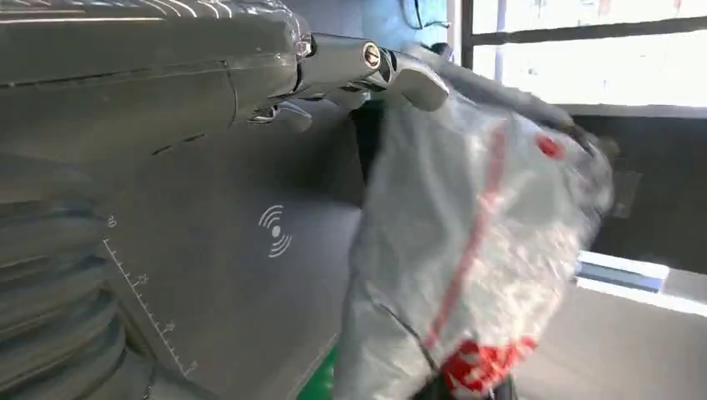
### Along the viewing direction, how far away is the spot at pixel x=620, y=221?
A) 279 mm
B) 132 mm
A

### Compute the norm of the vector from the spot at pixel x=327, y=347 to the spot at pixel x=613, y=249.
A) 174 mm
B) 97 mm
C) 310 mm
C

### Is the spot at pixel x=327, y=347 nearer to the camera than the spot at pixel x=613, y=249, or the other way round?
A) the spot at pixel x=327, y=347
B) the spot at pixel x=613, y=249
B

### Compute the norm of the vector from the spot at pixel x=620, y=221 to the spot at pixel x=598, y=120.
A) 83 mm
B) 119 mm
A

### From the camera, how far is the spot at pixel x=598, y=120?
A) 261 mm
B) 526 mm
A

